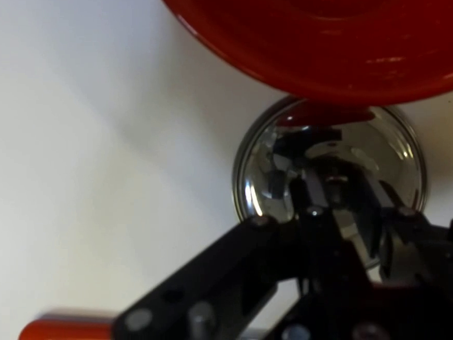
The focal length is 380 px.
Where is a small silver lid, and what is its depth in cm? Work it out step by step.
Pixel: (363, 136)
Edges: (235, 164), (419, 148)
Size in the image = sqrt((419 - 235)**2 + (164 - 148)**2) = 185 px
Physical size ~ 8.9 cm
Depth = focal length * physical size / size in the image = 380 * 8.9 / 185 = 18.3 cm
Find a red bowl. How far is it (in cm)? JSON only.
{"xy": [350, 35], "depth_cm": 16.7}
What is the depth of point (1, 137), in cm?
18.2
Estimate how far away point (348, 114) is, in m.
0.179
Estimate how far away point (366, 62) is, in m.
0.146
